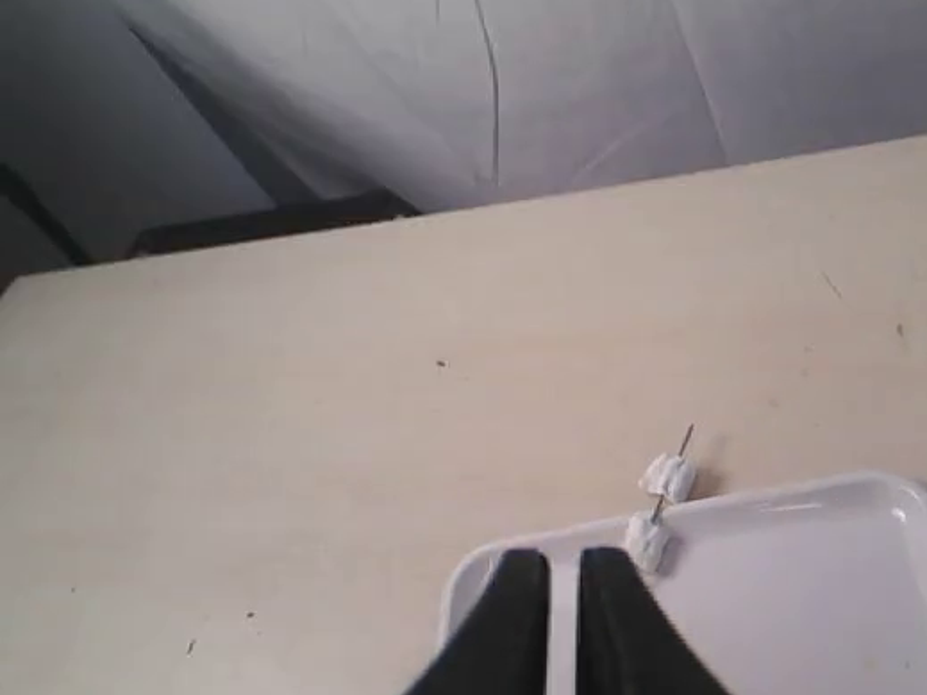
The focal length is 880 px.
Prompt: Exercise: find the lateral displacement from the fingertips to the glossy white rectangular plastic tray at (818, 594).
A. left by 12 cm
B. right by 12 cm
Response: B

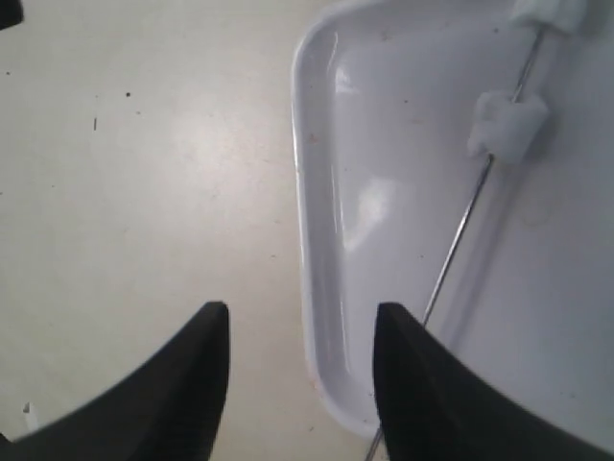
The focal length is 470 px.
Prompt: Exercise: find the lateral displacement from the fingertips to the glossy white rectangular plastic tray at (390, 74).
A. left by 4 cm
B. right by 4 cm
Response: B

